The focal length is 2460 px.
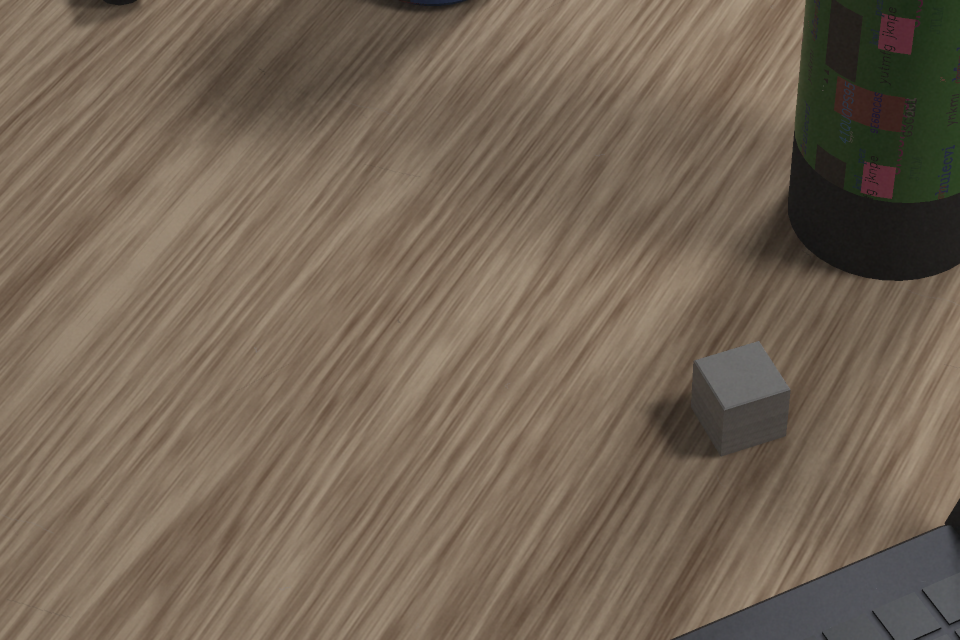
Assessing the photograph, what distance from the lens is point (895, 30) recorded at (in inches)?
32.95

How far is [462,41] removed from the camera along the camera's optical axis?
3.360 ft

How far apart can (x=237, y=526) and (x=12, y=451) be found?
0.09 meters

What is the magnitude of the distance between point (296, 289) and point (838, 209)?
204mm

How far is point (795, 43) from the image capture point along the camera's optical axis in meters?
1.02

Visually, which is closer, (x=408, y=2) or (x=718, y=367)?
(x=718, y=367)

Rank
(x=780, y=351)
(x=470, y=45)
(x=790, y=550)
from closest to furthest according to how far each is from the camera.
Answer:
(x=790, y=550) < (x=780, y=351) < (x=470, y=45)

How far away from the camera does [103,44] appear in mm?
1028

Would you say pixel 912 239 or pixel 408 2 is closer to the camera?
pixel 912 239

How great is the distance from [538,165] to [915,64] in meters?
0.18

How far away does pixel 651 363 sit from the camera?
0.89 m

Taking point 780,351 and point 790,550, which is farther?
point 780,351

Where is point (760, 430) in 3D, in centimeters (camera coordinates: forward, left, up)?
(86.0, -9.8, -3.9)

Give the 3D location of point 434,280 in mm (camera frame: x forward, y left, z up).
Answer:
(927, 17, 15)

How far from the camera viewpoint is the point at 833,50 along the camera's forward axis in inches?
33.89

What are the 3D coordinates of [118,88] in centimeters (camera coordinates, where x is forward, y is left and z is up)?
(100.9, 14.8, 9.5)

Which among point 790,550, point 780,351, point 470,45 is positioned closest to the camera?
point 790,550

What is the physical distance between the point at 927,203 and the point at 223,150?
28.0cm

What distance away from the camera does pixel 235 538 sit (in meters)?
0.84

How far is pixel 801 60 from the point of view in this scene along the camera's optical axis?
0.89 m

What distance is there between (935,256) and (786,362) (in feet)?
0.24

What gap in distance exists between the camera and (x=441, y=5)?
1.04 metres

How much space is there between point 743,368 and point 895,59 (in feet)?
0.39
